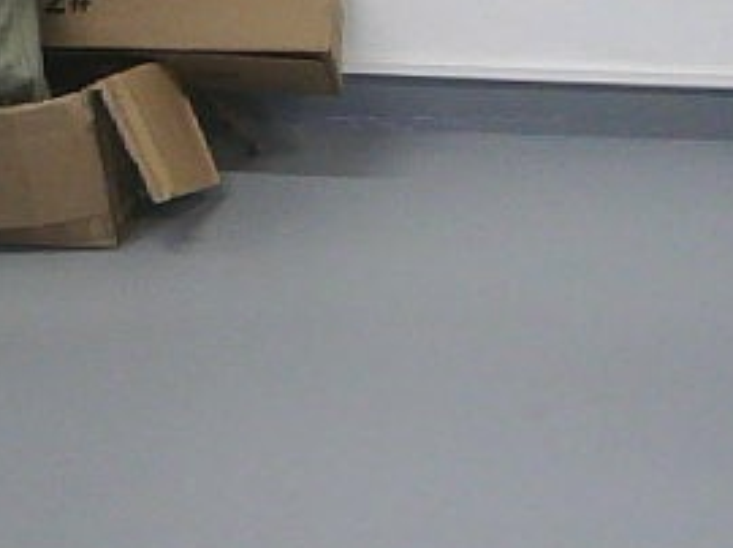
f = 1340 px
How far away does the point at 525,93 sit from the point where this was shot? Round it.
roughly 260 centimeters

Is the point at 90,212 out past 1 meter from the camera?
yes

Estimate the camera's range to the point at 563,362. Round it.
roughly 189 centimeters

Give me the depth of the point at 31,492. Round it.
roughly 162 centimeters

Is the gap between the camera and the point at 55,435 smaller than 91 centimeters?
no

